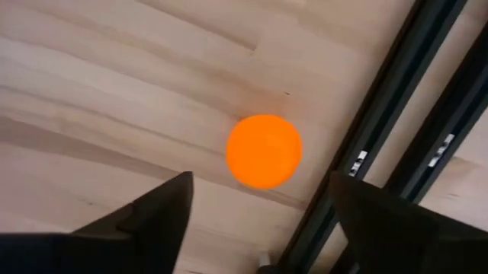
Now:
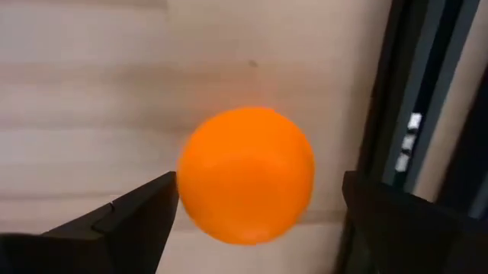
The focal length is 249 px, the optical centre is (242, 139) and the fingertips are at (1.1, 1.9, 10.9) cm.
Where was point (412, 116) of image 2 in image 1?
[361, 152]
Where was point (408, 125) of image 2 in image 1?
[357, 157]
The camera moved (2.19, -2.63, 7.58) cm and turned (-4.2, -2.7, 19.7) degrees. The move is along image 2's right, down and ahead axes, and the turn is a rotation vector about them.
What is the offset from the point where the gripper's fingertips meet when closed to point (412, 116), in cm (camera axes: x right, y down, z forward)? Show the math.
Match in image 1: (361, 152)
Lens distortion: small
With the camera's turn undone = (361, 152) rotated by (4.2, 2.7, -19.7) degrees = (370, 90)
Parallax in x = 370 - 412 = -42 px
Pixels from centre = 370 - 242 = 128 px
Depth = (focal length * move right - pixels from centre * move ahead) / parallax = (249 * 2.19 - 128 * 7.58) / (-42) = (545.31 - 970.24) / (-42) = -424.93 / (-42) = 10.1 cm
Right of the camera = (x - centre x) * depth / focal length = (412 - 242) * 10.1 / 249 = 6.9 cm
Down from the camera = (y - centre y) * depth / focal length = (116 - 139) * 10.1 / 249 = -0.9 cm
From the fingertips = (right, down, depth) - fingertips = (6.9, -0.9, 10.1) - (1.1, 1.9, 10.9) = (5.8, -2.8, -0.8) cm
Would closing now pinch that exact spot? no
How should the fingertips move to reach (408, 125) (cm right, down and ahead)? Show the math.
Match in image 1: (357, 157)
Lens distortion: small
With the camera's turn undone = (357, 157) rotated by (4.2, 2.7, -19.7) degrees = (368, 96)
Parallax in x = 368 - 408 = -40 px
Pixels from centre = 368 - 242 = 126 px
Depth = (focal length * move right - pixels from centre * move ahead) / parallax = (249 * 2.19 - 126 * 7.58) / (-40) = (545.31 - 955.08) / (-40) = -409.77 / (-40) = 10.2 cm
Right of the camera = (x - centre x) * depth / focal length = (408 - 242) * 10.2 / 249 = 6.8 cm
Down from the camera = (y - centre y) * depth / focal length = (125 - 139) * 10.2 / 249 = -0.6 cm
From the fingertips = (right, down, depth) - fingertips = (6.8, -0.6, 10.2) - (1.1, 1.9, 10.9) = (5.7, -2.5, -0.7) cm
Would closing now pinch that exact spot? no
